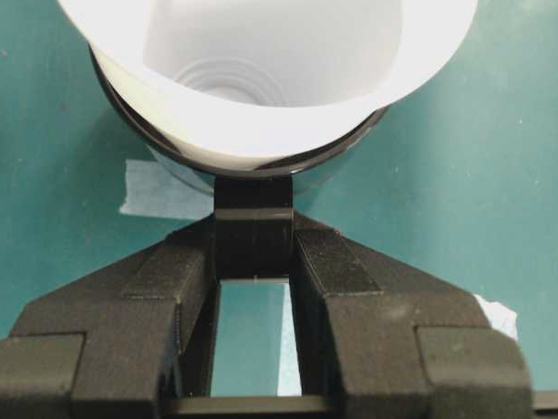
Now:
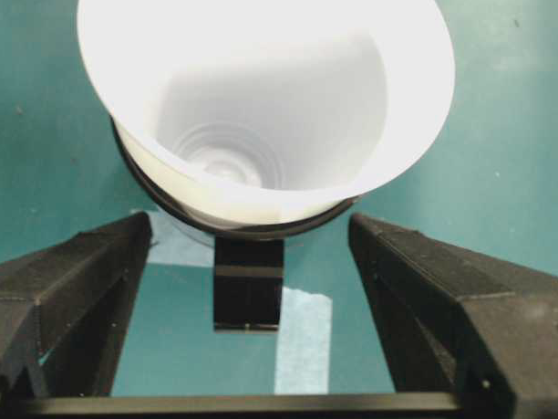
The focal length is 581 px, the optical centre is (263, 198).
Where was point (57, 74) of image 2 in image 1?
[45, 14]
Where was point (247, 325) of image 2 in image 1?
[255, 276]
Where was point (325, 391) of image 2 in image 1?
hidden
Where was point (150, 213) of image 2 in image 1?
[146, 163]
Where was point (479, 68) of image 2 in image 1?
[502, 6]
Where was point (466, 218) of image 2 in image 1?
[488, 169]
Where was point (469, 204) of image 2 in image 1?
[491, 153]
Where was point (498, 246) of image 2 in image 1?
[522, 198]
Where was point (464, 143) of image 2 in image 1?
[486, 88]
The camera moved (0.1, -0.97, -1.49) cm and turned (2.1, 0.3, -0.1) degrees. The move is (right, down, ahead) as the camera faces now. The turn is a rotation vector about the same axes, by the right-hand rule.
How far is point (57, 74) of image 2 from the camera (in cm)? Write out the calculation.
Match in image 1: (45, 14)
Lens distortion: small
Corrected for the turn = (45, 14) rotated by (-2.1, -0.3, 0.1) degrees = (44, 36)
Disparity in y = 36 - 74 = -38 px
Pixels from centre = 36 - 198 = -162 px
Depth = (focal length * move down - pixels from centre * move ahead) / disparity = (581 * (-0.97) - (-162) * (-1.49)) / (-38) = (-563.57 - 241.38) / (-38) = -804.95 / (-38) = 21.2 cm
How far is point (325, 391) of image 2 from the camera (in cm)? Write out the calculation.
Match in image 1: hidden, so can't triangulate
Depth by eye ≈ 19.5 cm
